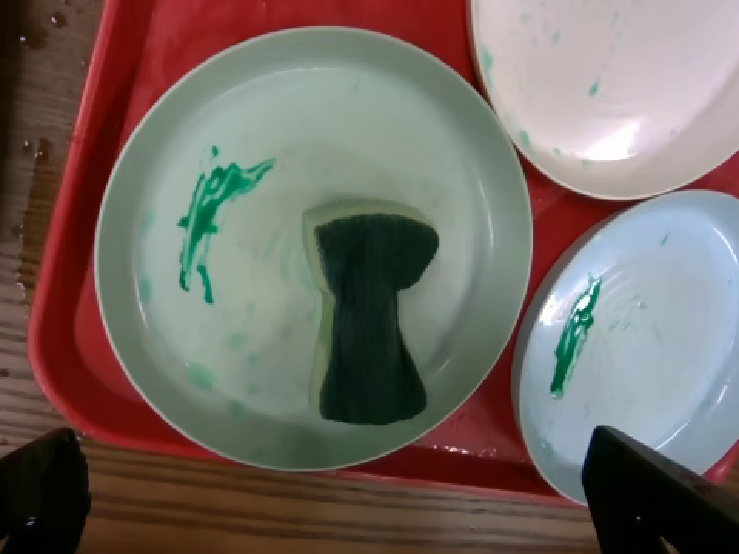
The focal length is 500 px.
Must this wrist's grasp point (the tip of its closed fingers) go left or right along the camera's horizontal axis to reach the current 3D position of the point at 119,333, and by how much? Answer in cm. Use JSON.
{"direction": "left", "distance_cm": 9.1}

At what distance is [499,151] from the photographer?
226 mm

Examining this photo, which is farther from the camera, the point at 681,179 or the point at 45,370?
the point at 681,179

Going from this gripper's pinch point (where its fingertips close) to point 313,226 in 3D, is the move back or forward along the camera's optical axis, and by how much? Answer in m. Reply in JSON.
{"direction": "forward", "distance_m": 0.101}

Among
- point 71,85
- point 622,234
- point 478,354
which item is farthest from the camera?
point 622,234

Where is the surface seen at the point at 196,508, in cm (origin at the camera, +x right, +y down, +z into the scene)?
(-8.3, 11.2, 23.4)

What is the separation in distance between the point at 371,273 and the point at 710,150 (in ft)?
0.627

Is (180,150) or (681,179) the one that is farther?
(681,179)

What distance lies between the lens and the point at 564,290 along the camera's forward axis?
27.0 centimetres

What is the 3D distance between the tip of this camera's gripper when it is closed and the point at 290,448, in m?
0.142

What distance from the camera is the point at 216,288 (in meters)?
0.211

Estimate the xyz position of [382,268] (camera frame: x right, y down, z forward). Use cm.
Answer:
(0.5, -0.3, 19.9)

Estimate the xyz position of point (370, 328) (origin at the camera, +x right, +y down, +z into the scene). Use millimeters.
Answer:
(0, 21, 206)

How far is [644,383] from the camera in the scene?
30.9 centimetres

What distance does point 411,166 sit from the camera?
0.754 ft

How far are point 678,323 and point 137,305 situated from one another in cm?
29.9

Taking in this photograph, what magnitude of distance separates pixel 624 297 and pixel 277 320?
195mm

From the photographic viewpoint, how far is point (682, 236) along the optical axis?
28.9cm

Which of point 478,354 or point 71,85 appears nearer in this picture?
point 71,85

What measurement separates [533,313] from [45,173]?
0.755 ft

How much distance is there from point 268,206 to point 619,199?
0.555 ft

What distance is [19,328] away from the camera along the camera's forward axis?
0.190 metres

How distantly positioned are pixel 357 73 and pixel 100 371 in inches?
6.56

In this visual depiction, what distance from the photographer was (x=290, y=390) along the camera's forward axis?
9.17 inches

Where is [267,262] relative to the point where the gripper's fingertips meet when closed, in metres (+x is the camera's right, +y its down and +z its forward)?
(-0.038, -0.040, 0.121)

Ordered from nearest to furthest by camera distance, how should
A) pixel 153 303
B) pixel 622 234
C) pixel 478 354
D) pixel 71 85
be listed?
pixel 71 85, pixel 153 303, pixel 478 354, pixel 622 234

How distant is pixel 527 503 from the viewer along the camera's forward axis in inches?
11.90
